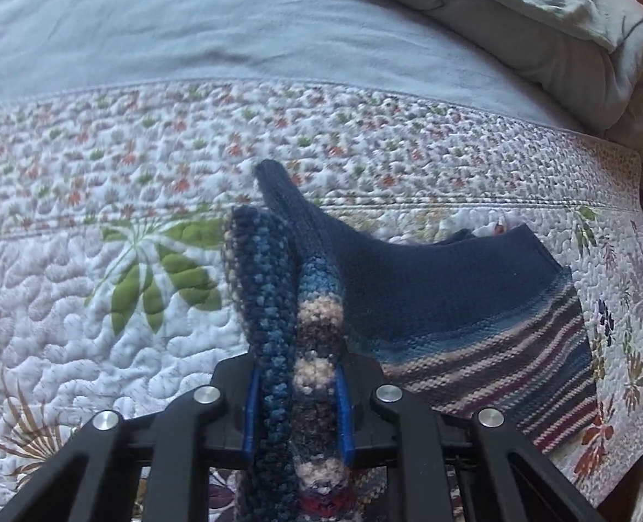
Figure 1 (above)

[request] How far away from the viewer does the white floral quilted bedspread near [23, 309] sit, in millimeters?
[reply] Approximately 185mm
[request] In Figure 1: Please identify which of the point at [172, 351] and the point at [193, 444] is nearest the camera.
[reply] The point at [193, 444]
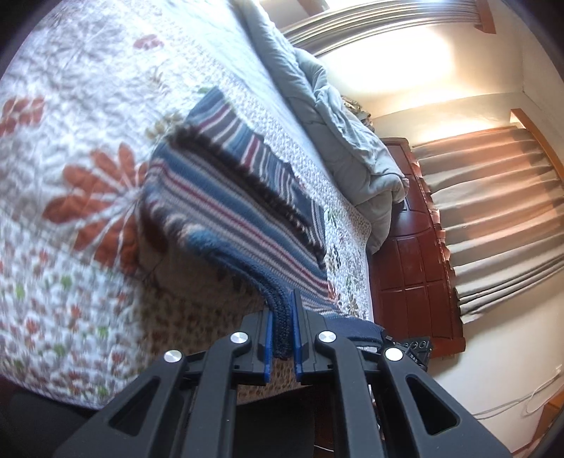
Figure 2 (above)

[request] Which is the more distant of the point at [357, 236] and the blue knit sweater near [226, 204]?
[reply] The point at [357, 236]
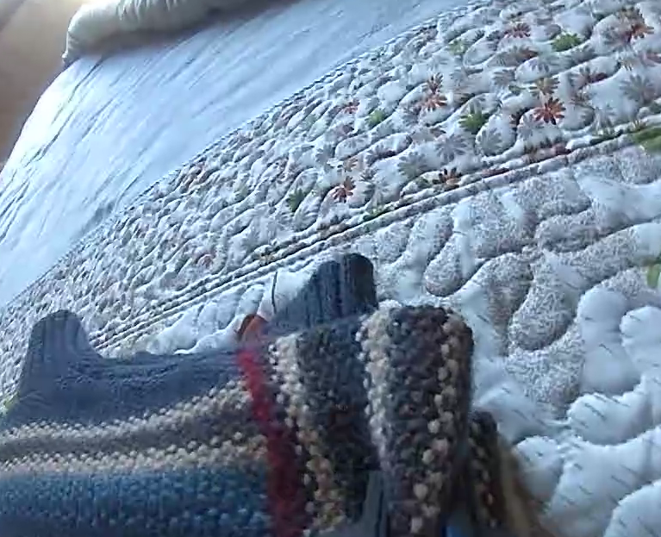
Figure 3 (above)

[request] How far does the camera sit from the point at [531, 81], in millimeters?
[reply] Approximately 212mm
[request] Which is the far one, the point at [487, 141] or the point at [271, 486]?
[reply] The point at [487, 141]
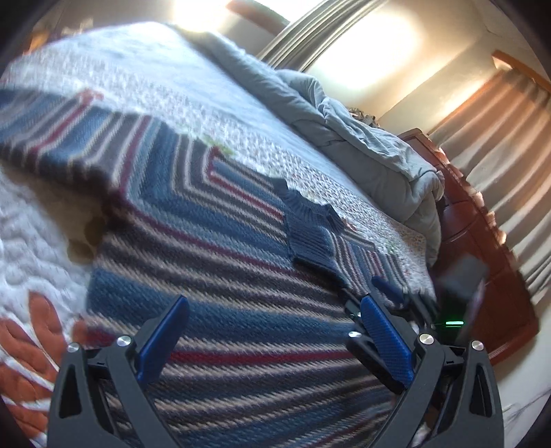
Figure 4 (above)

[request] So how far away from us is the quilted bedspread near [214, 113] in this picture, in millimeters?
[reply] Approximately 430mm
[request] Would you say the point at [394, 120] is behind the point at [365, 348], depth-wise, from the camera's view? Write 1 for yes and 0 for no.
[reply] 1
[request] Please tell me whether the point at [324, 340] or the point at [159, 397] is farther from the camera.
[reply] The point at [324, 340]
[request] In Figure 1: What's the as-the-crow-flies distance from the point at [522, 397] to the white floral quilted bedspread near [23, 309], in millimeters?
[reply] Approximately 463mm
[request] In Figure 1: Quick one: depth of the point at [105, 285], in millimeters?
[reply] Approximately 220mm
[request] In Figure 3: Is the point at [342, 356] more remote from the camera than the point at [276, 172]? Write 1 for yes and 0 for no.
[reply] 0
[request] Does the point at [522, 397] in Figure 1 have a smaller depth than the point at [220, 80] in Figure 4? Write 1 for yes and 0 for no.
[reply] 1
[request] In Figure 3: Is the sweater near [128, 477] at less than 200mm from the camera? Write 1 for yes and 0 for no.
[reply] 1
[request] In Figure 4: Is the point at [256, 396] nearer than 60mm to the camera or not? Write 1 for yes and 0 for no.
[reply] 0
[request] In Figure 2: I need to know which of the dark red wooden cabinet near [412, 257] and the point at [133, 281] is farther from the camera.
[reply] The dark red wooden cabinet near [412, 257]
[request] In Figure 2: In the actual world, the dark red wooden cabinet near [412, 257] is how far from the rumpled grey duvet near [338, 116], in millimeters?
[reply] Approximately 959mm
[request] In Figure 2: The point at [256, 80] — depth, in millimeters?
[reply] Approximately 660mm
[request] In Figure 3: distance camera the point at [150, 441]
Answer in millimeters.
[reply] Approximately 154mm
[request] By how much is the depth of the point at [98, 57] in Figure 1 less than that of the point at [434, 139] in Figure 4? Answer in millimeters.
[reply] 888mm
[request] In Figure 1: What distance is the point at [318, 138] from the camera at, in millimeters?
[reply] Approximately 324mm
